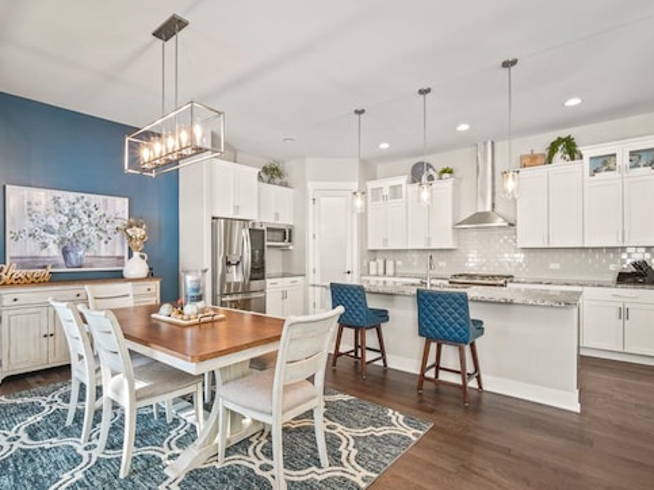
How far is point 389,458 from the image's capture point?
7.28ft

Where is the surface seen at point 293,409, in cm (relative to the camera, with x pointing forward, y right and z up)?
(197, -19, -89)

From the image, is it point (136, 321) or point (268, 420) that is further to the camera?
point (136, 321)

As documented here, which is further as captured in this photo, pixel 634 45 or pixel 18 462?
pixel 634 45

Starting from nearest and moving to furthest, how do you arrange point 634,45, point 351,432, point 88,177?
point 351,432
point 634,45
point 88,177

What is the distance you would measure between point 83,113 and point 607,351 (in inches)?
264

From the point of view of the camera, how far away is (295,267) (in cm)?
623

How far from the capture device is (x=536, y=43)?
302 centimetres

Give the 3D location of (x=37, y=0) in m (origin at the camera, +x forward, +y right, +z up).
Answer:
(2.33, -1.87, 1.57)

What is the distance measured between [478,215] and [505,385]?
269 cm

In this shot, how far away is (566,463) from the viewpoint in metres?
2.23

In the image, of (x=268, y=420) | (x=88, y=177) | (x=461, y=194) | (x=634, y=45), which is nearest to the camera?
(x=268, y=420)

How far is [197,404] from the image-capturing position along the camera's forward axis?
2.39 metres

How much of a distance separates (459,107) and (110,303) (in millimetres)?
4209

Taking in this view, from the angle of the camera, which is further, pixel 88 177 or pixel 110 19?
pixel 88 177

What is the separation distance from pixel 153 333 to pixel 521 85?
3924mm

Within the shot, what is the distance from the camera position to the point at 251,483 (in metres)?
1.91

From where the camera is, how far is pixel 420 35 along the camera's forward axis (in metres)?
2.86

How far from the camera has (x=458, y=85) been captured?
375 cm

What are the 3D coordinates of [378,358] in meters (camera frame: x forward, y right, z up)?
(3.84, 0.52, -1.18)

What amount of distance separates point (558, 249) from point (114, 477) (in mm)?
5518

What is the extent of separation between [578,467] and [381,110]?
3669mm

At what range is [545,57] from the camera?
323 centimetres
